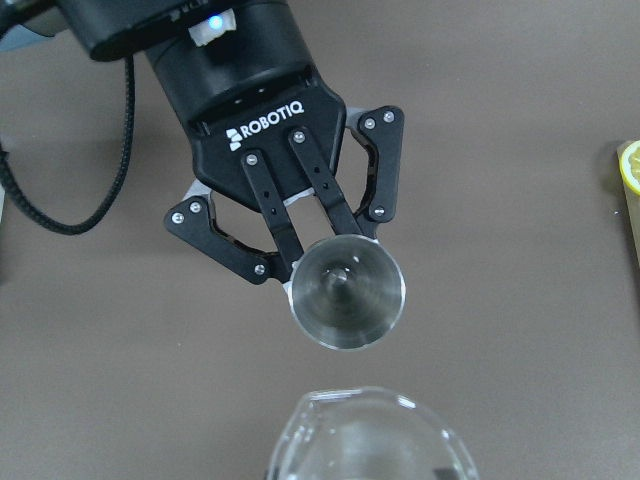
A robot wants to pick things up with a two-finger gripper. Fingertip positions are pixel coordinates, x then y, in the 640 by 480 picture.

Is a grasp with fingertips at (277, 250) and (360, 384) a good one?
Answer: Yes

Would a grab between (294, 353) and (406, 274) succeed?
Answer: Yes

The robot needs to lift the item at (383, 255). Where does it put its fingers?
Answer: [[276, 264], [411, 337]]

